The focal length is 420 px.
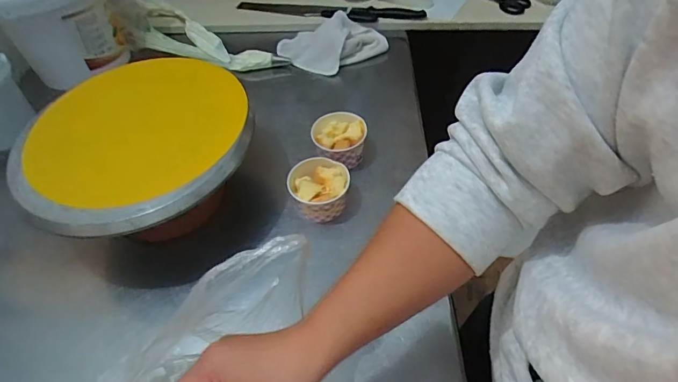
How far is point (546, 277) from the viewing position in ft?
0.995

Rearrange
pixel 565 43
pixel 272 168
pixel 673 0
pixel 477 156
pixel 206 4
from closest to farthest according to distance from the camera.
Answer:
pixel 673 0 → pixel 565 43 → pixel 477 156 → pixel 272 168 → pixel 206 4

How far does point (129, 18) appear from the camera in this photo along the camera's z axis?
0.823 metres

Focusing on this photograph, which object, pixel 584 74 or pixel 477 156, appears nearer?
pixel 584 74

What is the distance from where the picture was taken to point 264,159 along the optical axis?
0.677m

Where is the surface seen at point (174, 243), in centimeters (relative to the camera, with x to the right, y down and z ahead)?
(-22.8, 7.3, 58.2)

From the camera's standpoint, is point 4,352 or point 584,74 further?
point 4,352

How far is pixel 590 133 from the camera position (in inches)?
9.40

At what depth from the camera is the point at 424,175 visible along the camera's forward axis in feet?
1.027

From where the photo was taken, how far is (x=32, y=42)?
0.701 metres

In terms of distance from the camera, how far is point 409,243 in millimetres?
302

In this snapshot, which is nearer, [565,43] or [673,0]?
[673,0]

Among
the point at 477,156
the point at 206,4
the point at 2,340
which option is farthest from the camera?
the point at 206,4

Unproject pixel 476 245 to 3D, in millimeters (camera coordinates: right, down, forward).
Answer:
(98, 39, 300)

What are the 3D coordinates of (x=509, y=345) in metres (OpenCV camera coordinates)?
(0.154, 0.139, 0.378)

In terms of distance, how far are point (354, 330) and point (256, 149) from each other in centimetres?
45.0

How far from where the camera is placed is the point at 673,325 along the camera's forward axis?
21.4 centimetres

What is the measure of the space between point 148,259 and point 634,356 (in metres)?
0.532

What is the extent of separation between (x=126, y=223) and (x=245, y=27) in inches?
24.18

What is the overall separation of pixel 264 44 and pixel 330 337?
77.7 cm

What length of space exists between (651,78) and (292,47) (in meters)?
0.731

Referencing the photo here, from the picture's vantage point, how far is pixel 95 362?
473mm

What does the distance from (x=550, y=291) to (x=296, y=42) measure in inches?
28.09
